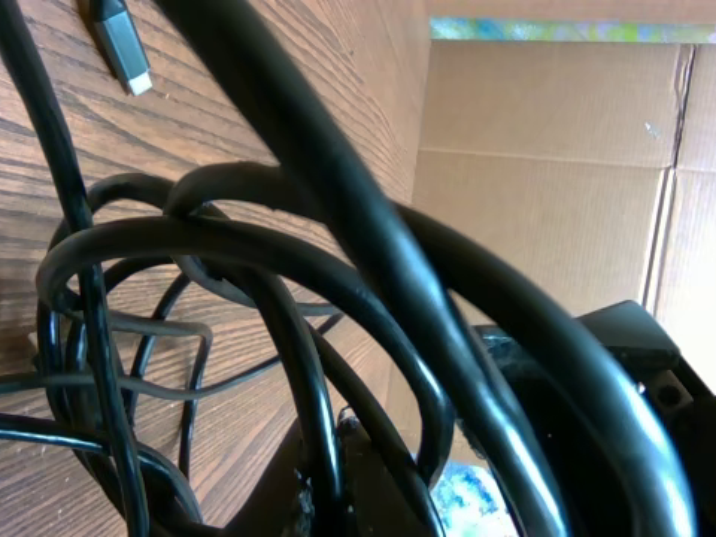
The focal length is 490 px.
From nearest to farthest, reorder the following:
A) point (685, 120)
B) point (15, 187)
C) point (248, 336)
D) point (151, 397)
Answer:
point (15, 187)
point (151, 397)
point (248, 336)
point (685, 120)

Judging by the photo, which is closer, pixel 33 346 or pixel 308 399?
pixel 308 399

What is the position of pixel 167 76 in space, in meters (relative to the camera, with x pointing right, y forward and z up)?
(-0.073, 0.181, 0.073)

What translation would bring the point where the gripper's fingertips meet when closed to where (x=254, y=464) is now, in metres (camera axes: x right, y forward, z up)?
(-0.064, 0.227, -0.098)

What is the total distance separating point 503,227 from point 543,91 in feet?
0.85

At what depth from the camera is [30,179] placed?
129 mm

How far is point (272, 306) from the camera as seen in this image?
7.9 centimetres

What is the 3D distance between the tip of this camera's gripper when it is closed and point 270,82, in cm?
7.0

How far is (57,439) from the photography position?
131 millimetres

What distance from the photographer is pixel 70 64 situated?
137 millimetres

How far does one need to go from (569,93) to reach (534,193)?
0.19 metres

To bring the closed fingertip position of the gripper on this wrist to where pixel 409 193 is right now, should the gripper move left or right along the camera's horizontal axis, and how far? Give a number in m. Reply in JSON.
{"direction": "right", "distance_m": 0.099}

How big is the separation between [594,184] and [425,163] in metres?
0.30

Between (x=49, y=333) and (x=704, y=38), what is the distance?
1.05 m

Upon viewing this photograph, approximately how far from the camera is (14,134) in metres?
0.12

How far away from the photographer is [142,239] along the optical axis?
0.251ft

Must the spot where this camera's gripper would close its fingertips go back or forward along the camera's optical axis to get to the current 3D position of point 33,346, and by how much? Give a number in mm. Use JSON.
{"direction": "forward", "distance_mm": 42}

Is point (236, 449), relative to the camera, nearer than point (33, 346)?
No

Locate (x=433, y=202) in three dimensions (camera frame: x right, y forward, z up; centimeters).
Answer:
(14.5, 95.1, 12.9)

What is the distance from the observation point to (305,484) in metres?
0.07

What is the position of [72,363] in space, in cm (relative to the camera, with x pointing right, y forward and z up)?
(-8.3, 13.7, -2.8)

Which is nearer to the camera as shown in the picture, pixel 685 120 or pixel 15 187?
pixel 15 187

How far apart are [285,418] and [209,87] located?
255 mm

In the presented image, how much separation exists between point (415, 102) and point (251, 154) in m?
0.64

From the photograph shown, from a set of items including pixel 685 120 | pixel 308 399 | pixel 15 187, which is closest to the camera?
pixel 308 399

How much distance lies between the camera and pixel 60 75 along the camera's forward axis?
13.4 centimetres

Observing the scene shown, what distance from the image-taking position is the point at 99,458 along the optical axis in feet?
0.48
